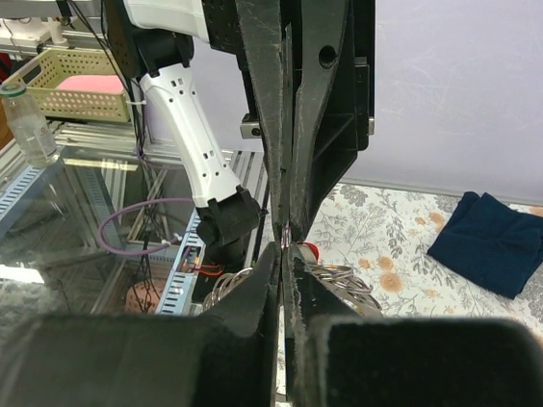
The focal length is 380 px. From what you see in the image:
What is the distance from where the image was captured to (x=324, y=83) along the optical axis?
0.164 meters

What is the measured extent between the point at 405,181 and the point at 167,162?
556 millimetres

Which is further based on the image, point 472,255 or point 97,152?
point 97,152

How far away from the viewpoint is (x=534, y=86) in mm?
690

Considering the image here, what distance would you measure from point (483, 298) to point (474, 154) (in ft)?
1.111

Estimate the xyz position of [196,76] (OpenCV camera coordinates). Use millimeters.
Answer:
(-153, -262, 780)

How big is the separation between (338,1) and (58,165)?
82.7 centimetres

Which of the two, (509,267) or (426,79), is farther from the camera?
(426,79)

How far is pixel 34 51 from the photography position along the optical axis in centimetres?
119.6

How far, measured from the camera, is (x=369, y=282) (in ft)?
2.091

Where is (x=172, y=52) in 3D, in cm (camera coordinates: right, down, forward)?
(-12.9, -19.9, 49.7)

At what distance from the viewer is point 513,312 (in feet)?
1.990

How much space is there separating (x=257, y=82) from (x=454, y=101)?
69.2 cm

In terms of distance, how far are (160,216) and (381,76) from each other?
1.663ft

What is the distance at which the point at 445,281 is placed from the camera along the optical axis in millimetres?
645

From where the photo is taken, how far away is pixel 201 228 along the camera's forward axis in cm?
57.6

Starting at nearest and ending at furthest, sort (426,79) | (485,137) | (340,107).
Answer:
1. (340,107)
2. (426,79)
3. (485,137)

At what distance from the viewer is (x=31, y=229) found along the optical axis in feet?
2.278

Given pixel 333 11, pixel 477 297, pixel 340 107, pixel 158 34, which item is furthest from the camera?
pixel 477 297

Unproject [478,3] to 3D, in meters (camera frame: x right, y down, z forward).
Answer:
(0.347, -0.336, 0.611)

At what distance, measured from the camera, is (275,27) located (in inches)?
6.48

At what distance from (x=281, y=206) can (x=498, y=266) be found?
62.4 centimetres

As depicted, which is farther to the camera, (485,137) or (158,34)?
(485,137)
